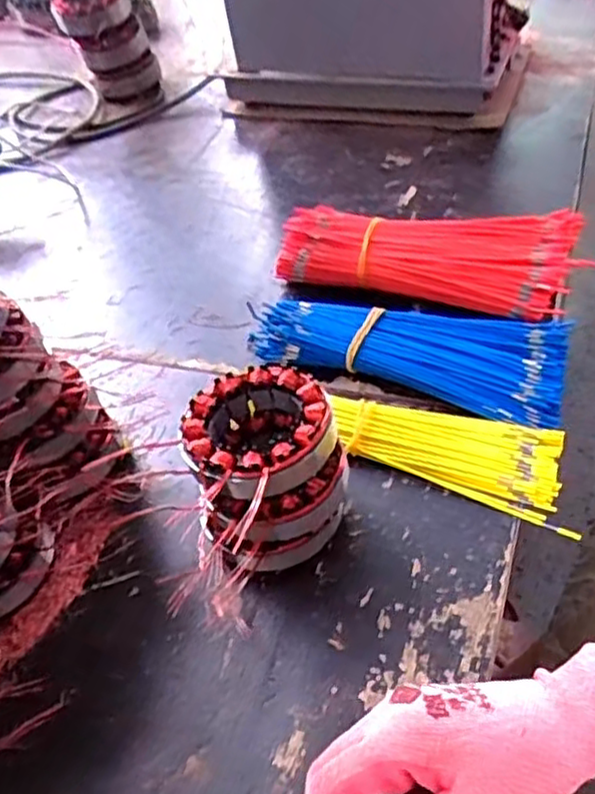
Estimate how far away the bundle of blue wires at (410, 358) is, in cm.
55.0
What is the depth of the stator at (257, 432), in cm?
41.3
